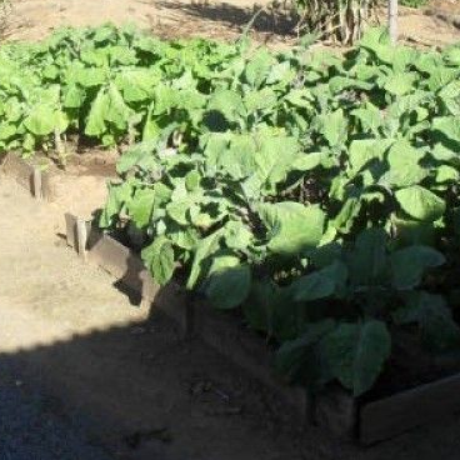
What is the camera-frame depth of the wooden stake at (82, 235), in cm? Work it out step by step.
Opposite edges: (82, 217), (82, 257)
Real size parallel to the image plane ~ 21.4 cm
Size in the image = 257 - 217 = 40 px
Focal length ~ 1020 px
Distance from the camera = focal length * real size / size in the image = 1020 * 21.4 / 40 = 545.7 cm
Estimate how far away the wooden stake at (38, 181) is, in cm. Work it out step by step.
Opposite edges: (36, 166), (38, 199)
Real size parallel to the image plane ~ 20.3 cm
Size in the image = sqrt((38 - 36)**2 + (199 - 166)**2) = 33 px
Distance from the camera = focal length * real size / size in the image = 1020 * 20.3 / 33 = 627.5 cm
